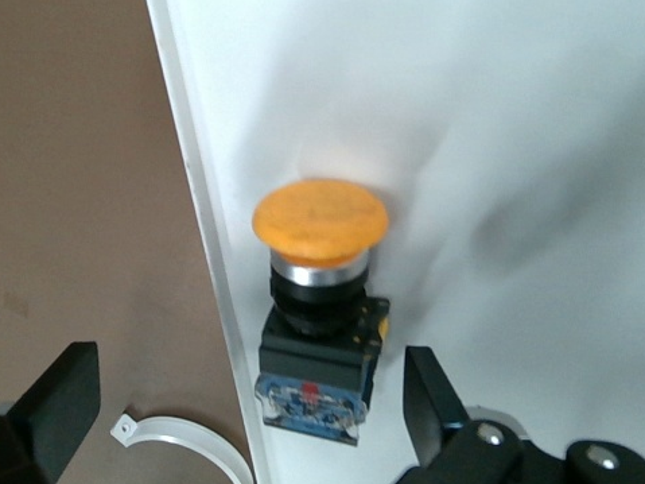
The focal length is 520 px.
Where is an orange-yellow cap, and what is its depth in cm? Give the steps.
Location: (321, 221)
Edges: (253, 223), (387, 223)
Span in the image = 387 - 253 = 134 px
Actual span ≈ 4.0 cm
Depth = focal length · actual span / span in the image = 520 · 4.0 / 134 = 15.5 cm
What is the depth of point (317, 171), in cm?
17.3
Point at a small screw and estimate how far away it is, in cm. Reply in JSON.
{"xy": [599, 456], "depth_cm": 9.5}
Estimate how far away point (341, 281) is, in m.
0.158
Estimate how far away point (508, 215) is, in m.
0.165
